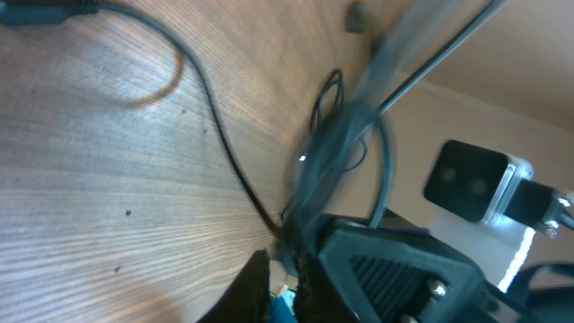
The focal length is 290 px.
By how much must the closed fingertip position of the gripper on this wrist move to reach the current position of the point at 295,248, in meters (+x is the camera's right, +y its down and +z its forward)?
(0.004, -0.001, 0.016)

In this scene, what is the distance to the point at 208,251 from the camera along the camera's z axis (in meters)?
0.38

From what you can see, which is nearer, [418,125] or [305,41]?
[305,41]

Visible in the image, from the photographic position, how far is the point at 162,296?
1.099 ft

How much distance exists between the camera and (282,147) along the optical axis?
43.3cm

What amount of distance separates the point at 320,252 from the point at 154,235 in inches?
8.30

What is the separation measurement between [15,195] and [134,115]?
0.08 metres

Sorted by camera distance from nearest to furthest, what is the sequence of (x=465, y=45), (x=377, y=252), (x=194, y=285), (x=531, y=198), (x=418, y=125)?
(x=377, y=252), (x=531, y=198), (x=194, y=285), (x=465, y=45), (x=418, y=125)

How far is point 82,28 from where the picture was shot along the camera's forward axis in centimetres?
14.6

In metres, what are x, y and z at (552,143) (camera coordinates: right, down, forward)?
(0.696, -0.051, 0.757)

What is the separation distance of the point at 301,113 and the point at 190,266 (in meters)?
0.26

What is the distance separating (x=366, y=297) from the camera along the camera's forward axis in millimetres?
126

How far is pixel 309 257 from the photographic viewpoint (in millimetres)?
86

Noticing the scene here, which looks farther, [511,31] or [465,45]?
[465,45]

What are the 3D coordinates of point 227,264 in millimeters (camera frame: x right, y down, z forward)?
(-95, 160, 458)

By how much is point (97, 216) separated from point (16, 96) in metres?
0.10

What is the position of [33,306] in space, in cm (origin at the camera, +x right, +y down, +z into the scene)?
(-17.3, 9.8, 19.6)

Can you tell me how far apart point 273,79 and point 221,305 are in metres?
0.29

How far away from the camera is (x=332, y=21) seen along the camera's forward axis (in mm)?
382

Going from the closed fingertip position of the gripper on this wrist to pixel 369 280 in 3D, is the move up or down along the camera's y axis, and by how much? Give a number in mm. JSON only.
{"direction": "down", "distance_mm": 18}

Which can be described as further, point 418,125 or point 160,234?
point 418,125

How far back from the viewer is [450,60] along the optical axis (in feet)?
2.38

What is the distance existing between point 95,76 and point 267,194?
32.9 cm

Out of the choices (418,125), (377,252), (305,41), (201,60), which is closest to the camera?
(377,252)

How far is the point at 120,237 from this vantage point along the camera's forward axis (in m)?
0.23

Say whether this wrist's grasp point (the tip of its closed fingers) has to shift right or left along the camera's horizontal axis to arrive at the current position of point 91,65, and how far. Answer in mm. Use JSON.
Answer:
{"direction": "left", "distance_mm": 107}

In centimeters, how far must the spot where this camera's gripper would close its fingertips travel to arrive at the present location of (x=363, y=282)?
5.1
